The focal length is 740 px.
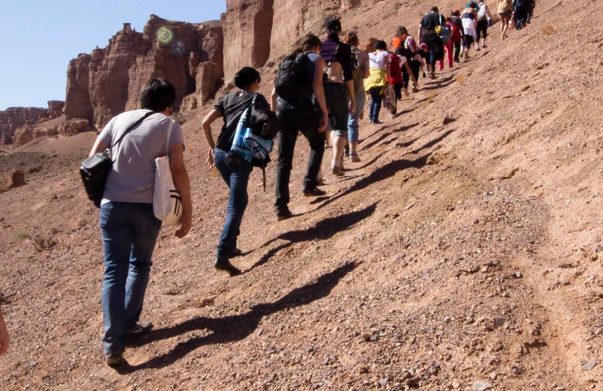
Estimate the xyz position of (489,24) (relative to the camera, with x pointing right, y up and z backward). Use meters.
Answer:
(5.67, 5.17, -21.56)

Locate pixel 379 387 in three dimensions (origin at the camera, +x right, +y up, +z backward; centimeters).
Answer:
(44, -105, -419)

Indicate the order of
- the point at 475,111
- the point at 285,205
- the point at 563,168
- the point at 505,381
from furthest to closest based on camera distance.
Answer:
the point at 475,111, the point at 285,205, the point at 563,168, the point at 505,381

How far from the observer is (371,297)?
537 cm

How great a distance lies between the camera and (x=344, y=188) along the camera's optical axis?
30.2ft

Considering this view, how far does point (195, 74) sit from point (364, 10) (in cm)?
4145

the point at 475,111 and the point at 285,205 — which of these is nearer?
the point at 285,205

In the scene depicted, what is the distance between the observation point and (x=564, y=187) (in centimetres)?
621

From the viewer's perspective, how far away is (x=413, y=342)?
450 centimetres

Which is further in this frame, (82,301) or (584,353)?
(82,301)

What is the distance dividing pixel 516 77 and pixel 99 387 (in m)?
8.26

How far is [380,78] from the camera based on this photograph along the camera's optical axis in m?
12.3

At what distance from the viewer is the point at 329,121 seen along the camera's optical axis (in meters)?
10.0

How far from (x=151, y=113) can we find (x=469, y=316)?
2.87 m

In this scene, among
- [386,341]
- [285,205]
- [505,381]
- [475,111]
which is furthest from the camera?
[475,111]

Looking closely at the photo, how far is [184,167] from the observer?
18.3ft

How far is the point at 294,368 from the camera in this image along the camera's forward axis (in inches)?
187

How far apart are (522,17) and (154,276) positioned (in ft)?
42.7

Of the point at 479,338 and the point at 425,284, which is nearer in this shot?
the point at 479,338

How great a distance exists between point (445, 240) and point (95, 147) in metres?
2.90

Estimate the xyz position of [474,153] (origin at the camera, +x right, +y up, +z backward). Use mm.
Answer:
(1971, 485, -8292)

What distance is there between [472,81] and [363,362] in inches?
390

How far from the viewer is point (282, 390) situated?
4.52 meters
